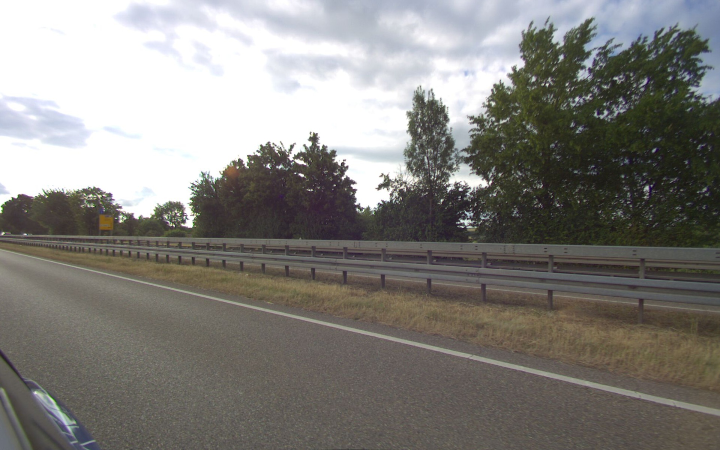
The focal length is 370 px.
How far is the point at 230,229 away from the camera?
38.7 meters

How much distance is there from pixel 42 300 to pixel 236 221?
2919cm

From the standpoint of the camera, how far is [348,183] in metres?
30.2

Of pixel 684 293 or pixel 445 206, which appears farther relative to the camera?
pixel 445 206

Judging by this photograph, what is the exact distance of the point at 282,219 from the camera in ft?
106

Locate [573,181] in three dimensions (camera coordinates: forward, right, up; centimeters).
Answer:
(1741, 1020, 192)

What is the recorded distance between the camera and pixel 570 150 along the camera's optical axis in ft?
57.1

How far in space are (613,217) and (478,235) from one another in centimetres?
665

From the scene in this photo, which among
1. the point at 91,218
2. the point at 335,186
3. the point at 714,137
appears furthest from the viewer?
the point at 91,218

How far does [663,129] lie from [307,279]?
44.9 feet

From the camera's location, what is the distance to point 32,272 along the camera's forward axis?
14189mm

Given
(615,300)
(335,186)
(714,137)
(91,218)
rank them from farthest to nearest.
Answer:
(91,218) → (335,186) → (714,137) → (615,300)

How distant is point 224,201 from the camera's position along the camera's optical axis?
3579 cm

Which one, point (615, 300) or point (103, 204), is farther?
point (103, 204)

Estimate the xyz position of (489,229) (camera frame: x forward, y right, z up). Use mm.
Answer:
(20224, 7287, -313)

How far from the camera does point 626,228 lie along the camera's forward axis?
1587 centimetres

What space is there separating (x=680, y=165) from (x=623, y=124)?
3.22 metres

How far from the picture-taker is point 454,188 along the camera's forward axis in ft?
72.9

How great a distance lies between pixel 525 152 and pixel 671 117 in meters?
5.19

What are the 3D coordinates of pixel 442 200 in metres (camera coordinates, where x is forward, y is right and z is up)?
(22.25, 5.24, 1.33)

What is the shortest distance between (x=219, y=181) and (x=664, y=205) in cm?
3384

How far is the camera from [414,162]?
22.7 m

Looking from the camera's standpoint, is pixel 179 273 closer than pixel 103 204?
Yes
